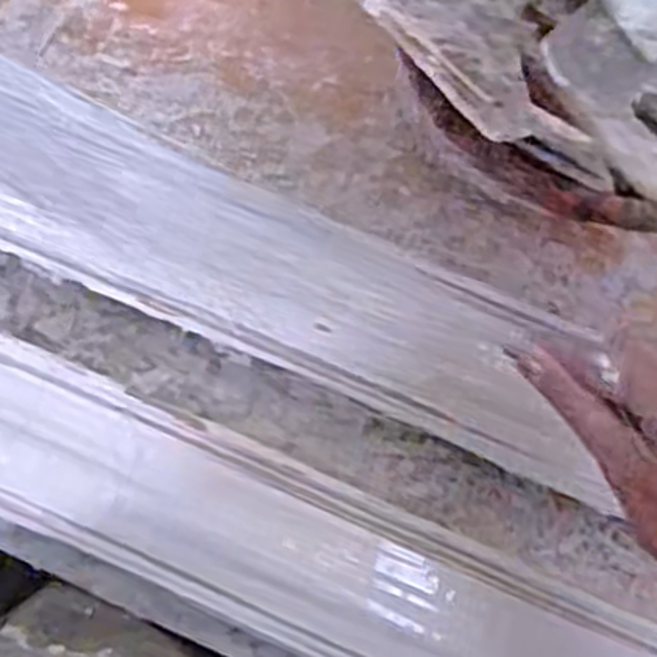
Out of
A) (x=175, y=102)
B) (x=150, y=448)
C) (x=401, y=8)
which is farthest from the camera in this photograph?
(x=175, y=102)

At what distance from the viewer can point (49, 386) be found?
607 mm

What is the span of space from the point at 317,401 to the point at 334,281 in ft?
0.285

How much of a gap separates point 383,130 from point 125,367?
247 mm

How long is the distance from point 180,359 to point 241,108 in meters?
0.185

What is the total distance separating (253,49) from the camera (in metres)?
0.691

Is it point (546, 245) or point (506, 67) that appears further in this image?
point (546, 245)

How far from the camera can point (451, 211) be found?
2.319 feet

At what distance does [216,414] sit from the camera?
66.2 cm

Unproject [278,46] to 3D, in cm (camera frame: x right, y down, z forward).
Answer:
(-3.5, -20.3, 69.8)

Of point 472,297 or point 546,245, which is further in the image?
point 546,245

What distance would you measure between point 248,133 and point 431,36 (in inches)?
10.90

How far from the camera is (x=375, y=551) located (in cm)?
64.3

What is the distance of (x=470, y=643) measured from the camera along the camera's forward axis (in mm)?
653

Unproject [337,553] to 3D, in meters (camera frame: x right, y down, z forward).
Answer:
(0.004, 0.139, 0.642)

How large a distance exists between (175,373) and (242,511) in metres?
0.100

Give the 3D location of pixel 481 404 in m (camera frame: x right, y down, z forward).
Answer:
(0.096, 0.047, 0.657)

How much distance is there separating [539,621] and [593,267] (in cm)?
23.9

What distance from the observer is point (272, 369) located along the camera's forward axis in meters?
0.658

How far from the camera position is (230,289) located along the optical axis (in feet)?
2.015

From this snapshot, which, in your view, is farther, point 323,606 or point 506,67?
point 323,606

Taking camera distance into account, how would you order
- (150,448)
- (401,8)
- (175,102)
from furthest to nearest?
(175,102)
(150,448)
(401,8)

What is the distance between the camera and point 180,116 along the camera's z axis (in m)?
0.687
